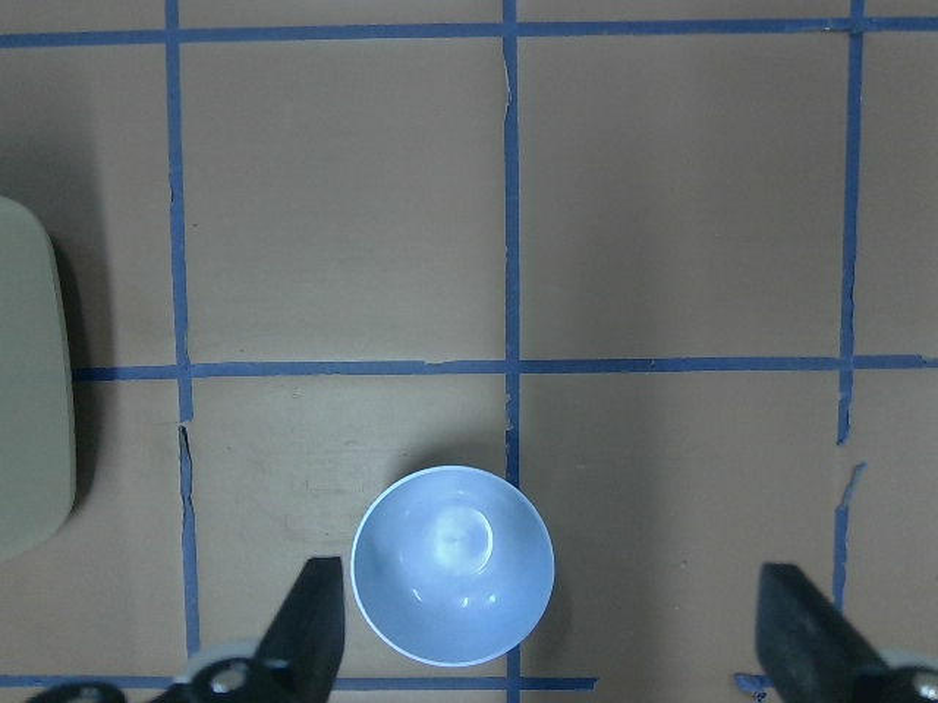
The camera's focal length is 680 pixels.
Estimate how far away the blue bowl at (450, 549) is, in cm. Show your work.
Actual size ≈ 13.2 cm
Edges: (452, 466), (452, 665)
Apparent size = 665 − 466 = 199 px
Distance = focal length × actual size ÷ apparent size = 680 × 13.2 ÷ 199 = 45.1 cm
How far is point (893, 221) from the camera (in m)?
0.479
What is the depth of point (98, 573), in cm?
51.5
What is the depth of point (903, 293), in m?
0.482
